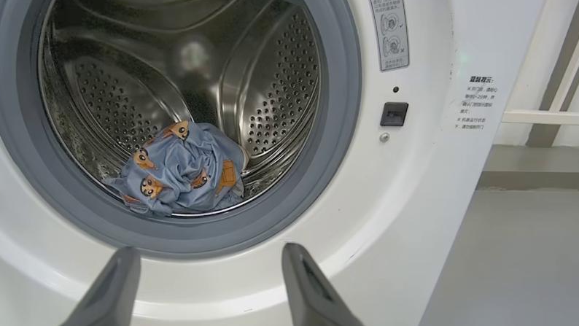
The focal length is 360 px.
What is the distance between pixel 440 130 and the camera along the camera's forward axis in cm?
34.6

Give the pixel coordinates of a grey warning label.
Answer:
(386, 16)

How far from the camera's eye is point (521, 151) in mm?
1503

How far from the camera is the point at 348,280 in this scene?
1.312ft

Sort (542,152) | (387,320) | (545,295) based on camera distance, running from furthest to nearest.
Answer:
(542,152) → (545,295) → (387,320)

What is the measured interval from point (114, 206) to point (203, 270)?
0.127 m

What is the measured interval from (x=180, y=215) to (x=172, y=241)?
0.051 metres

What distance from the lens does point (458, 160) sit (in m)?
0.362

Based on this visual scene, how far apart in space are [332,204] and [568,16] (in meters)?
1.327

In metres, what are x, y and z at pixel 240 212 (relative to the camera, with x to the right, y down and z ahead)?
(-0.056, 0.056, 0.398)

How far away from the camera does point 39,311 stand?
0.342 metres

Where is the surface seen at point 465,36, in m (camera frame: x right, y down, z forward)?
(0.135, -0.098, 0.312)

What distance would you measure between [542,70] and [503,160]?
12.43 inches

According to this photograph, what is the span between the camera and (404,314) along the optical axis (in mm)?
444

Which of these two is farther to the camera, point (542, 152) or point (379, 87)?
point (542, 152)

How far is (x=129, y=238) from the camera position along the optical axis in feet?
1.146

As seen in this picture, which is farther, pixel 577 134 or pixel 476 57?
pixel 577 134

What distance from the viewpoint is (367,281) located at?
0.407 metres
